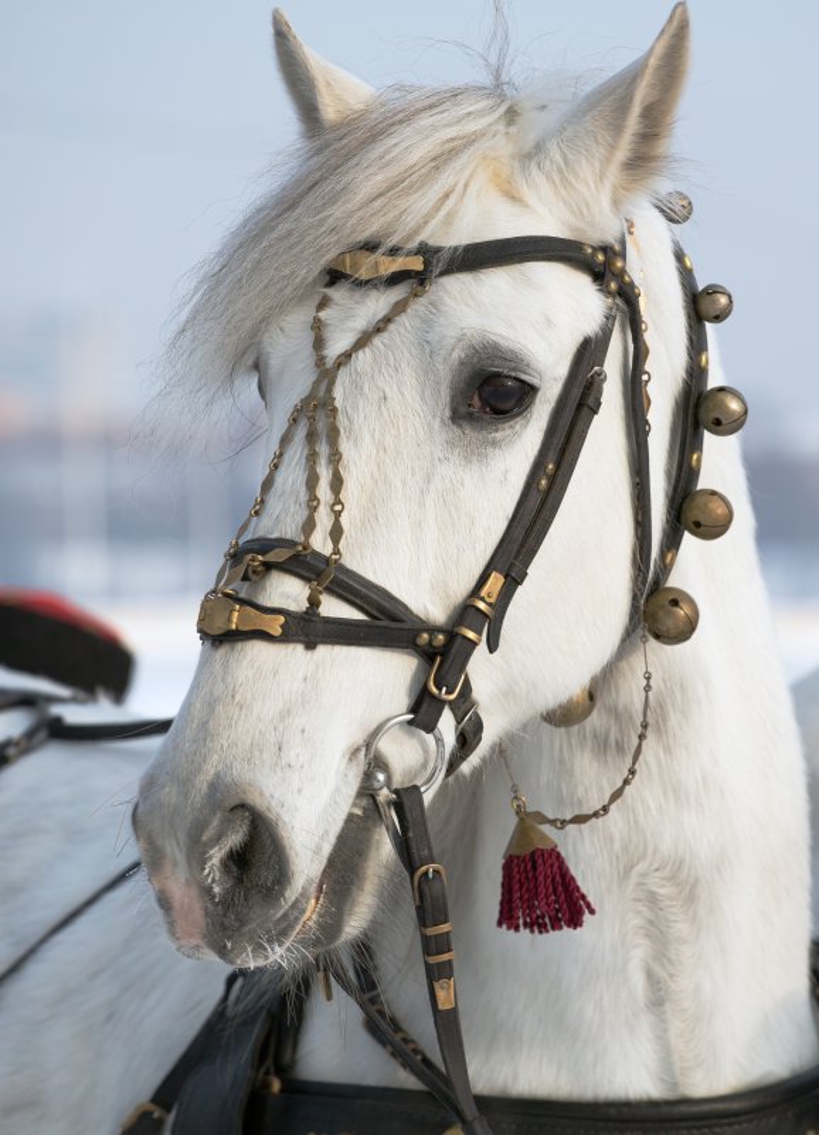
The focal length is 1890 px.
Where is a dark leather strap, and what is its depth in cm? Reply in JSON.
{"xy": [523, 520], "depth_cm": 126.0}
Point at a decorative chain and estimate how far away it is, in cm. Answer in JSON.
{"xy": [312, 458], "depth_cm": 123.1}
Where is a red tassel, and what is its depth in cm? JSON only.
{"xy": [539, 884], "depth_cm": 132.9}
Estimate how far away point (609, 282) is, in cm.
131.0
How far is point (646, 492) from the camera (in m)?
1.322
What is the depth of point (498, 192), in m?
1.317
